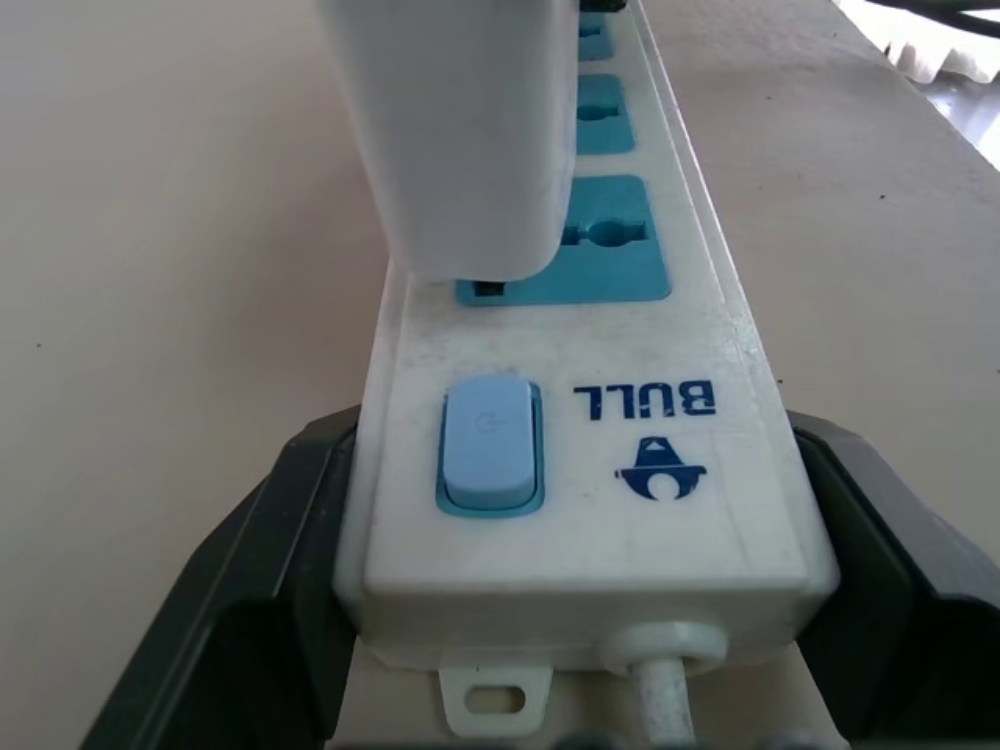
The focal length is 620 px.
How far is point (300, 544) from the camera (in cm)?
6.4
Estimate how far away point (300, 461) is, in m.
0.077
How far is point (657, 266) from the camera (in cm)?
9.5
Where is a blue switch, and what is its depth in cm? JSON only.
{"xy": [488, 436], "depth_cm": 7.4}
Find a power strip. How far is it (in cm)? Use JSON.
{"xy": [675, 542], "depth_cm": 6.8}
